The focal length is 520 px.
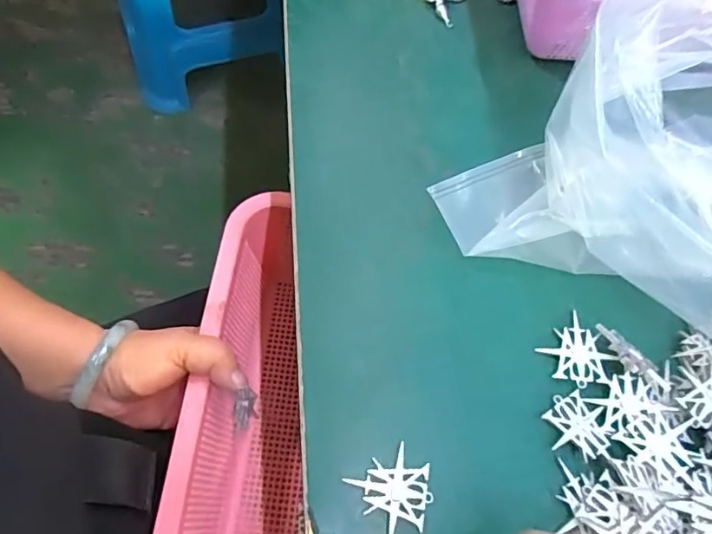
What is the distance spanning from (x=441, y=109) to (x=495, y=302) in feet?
0.436

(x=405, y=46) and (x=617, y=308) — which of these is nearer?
(x=617, y=308)

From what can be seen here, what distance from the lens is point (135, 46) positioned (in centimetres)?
109.4

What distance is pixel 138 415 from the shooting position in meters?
0.339

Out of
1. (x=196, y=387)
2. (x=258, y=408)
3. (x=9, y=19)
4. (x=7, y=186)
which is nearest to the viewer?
(x=196, y=387)

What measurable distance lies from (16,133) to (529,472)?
1.223m

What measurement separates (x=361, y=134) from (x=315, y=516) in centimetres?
21.2

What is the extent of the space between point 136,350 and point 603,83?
11.54 inches

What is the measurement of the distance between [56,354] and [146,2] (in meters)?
0.938

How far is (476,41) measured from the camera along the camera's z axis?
0.372m

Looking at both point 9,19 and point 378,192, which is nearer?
point 378,192

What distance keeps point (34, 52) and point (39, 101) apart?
15.1 centimetres

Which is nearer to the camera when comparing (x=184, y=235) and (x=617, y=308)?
(x=617, y=308)

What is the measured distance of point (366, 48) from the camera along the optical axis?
1.156 ft

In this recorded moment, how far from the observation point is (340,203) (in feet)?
1.003

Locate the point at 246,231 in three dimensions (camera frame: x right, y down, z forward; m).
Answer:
(-0.081, -0.027, 0.388)

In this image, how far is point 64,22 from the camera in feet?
3.968

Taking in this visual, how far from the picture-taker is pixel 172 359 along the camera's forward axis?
1.041 ft

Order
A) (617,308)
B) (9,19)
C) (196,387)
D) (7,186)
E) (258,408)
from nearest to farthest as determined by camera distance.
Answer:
(617,308)
(196,387)
(258,408)
(7,186)
(9,19)

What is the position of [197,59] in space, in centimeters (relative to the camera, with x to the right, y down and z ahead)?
(-33.4, -43.7, 107.8)

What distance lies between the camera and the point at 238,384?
1.082 feet

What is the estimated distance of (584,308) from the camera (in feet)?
0.976

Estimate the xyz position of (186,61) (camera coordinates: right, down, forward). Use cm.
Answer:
(-35.8, -43.2, 107.8)
